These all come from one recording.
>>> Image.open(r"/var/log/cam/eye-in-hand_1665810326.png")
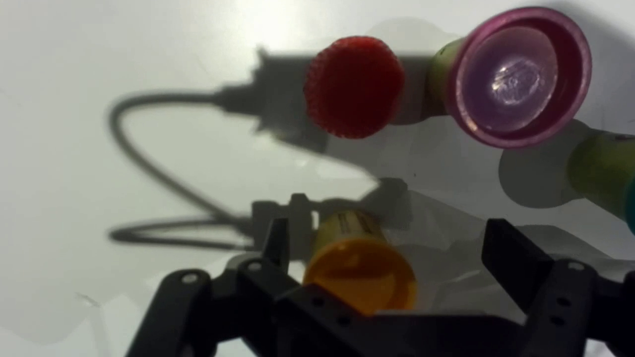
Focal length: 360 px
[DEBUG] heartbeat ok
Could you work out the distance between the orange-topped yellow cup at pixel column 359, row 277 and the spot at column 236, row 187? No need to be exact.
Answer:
86 mm
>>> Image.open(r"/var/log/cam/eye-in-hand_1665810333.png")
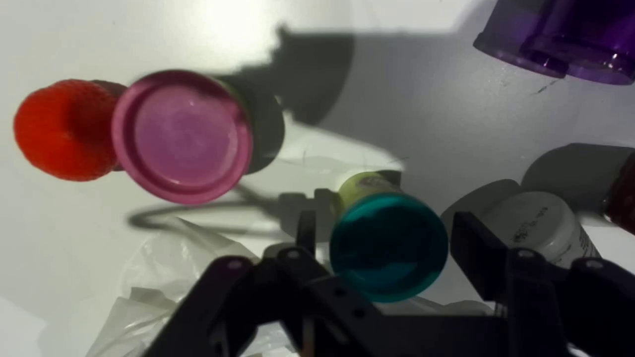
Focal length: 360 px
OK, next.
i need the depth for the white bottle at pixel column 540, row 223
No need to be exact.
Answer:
172 mm
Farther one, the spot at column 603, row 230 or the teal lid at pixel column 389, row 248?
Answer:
the spot at column 603, row 230
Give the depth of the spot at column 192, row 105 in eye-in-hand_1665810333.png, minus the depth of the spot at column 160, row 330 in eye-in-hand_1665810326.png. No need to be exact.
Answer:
48 mm
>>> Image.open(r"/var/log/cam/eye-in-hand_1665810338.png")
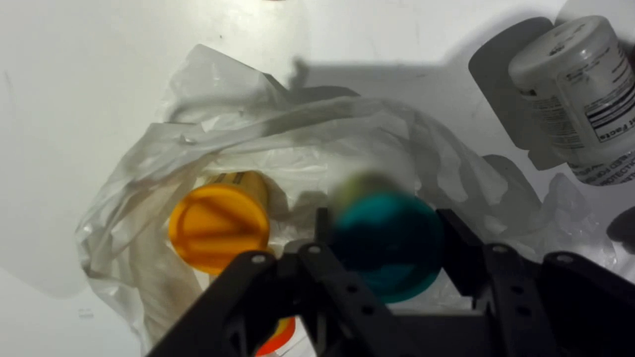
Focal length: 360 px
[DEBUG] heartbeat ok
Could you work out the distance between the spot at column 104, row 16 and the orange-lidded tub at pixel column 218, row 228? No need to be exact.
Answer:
133 mm
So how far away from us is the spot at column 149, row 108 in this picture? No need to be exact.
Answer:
218 mm
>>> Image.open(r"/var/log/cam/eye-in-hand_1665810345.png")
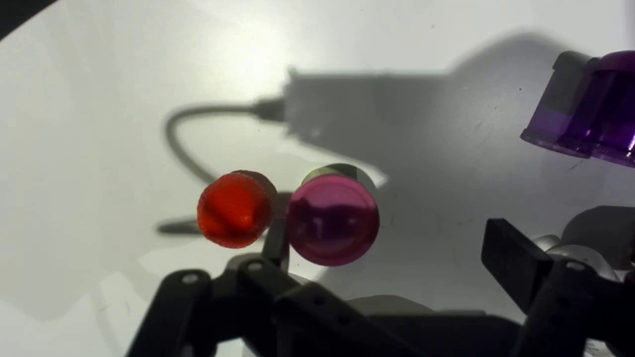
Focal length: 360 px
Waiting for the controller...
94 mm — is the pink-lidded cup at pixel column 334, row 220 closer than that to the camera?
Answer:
no
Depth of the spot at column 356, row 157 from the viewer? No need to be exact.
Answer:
241 mm
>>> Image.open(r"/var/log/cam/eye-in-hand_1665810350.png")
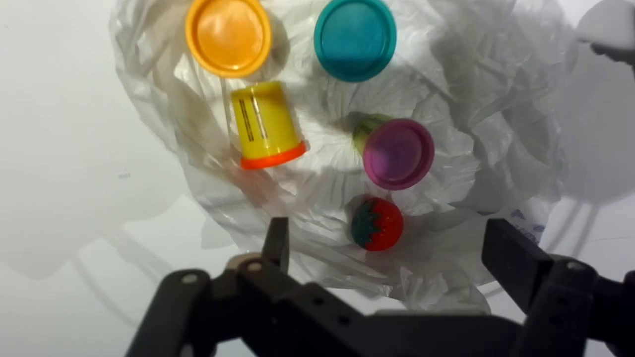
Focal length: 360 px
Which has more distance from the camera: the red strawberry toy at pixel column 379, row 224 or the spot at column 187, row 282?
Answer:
the red strawberry toy at pixel column 379, row 224
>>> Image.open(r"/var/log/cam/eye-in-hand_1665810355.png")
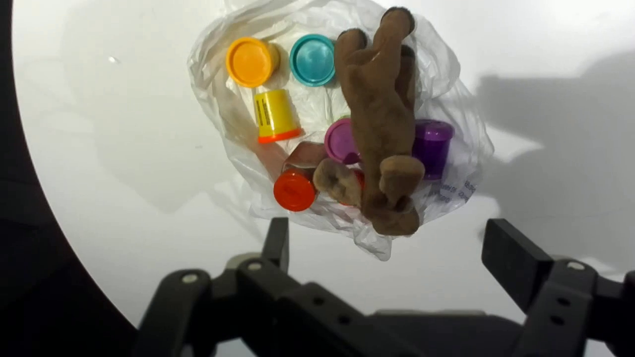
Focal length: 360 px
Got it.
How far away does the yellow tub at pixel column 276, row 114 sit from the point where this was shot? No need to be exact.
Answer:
414 mm
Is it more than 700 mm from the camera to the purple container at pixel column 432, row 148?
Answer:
no
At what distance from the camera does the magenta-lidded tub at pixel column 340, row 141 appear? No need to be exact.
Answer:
398 mm
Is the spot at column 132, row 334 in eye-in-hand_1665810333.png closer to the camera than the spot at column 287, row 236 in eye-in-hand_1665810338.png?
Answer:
yes
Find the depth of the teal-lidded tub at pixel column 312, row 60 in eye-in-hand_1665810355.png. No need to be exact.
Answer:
373 mm
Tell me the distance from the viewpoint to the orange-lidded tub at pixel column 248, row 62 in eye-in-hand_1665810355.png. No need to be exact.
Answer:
387 mm
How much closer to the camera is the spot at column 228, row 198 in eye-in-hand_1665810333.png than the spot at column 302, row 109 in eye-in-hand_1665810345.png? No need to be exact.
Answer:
31 mm
